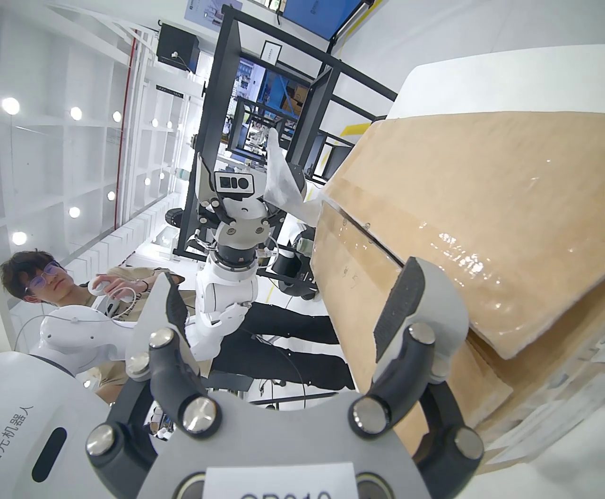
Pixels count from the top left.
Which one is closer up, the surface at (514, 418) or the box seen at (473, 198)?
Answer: surface at (514, 418)
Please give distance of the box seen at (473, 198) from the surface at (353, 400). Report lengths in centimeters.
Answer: 15.2
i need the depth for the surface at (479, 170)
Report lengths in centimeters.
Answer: 15.0
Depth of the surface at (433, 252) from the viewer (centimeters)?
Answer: 16.0
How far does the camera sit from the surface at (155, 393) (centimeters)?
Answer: 6.3
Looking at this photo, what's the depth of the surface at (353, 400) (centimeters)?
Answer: 6.1
